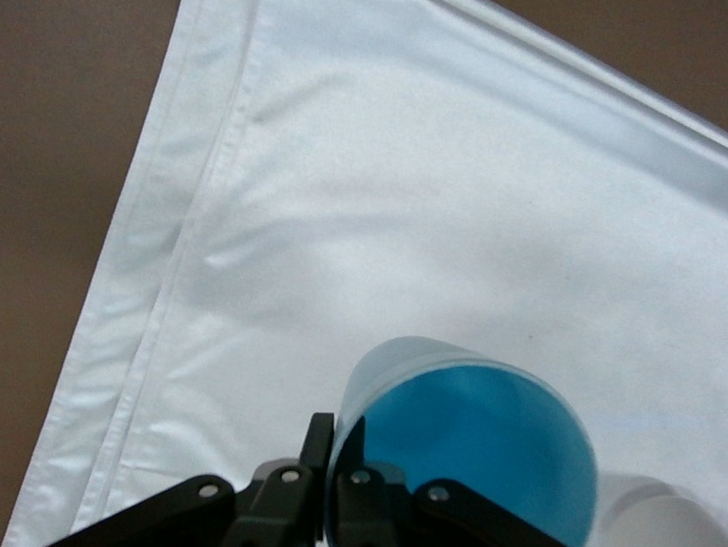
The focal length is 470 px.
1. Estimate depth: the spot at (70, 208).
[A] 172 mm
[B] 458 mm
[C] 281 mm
[C]
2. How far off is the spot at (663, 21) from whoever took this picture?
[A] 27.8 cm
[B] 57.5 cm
[A]
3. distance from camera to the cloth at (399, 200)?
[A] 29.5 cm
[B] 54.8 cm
[A]
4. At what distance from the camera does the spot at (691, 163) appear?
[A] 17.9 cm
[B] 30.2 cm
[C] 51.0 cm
[B]
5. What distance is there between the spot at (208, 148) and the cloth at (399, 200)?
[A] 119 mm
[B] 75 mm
[A]
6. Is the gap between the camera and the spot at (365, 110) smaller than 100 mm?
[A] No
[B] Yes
[A]
